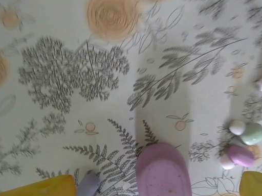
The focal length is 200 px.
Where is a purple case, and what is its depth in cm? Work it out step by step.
Position in the image: (164, 189)
Edges: (137, 189), (189, 178)
Size in pixels = √((189 - 137)² + (189 - 178)²) = 53 px
True size ≈ 3.8 cm
Distance = focal length × true size / size in pixels = 200 × 3.8 / 53 = 14.3 cm
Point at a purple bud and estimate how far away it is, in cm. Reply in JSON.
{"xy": [239, 155], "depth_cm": 15.7}
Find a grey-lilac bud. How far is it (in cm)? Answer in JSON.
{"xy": [89, 186], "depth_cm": 15.4}
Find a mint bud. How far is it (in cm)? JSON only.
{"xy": [253, 133], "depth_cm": 15.5}
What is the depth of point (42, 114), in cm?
15.9
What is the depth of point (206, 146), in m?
0.168
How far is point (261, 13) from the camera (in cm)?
16.2
